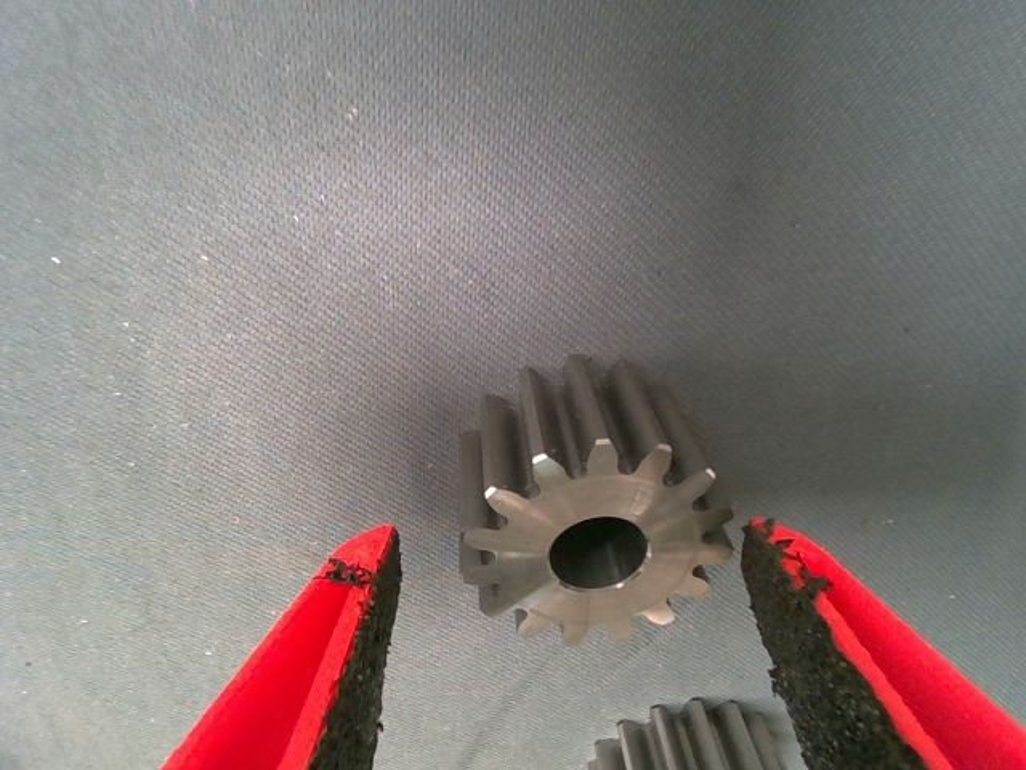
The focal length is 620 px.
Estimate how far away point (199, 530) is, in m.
0.115
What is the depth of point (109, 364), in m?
0.097
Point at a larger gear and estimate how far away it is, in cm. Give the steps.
Location: (589, 557)
Edges: (462, 499), (709, 499)
Apparent size = 709 - 462 = 247 px
Real size ≈ 3.6 cm
Distance from the camera = focal length × real size / apparent size = 620 × 3.6 / 247 = 9.0 cm
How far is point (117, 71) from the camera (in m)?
0.077
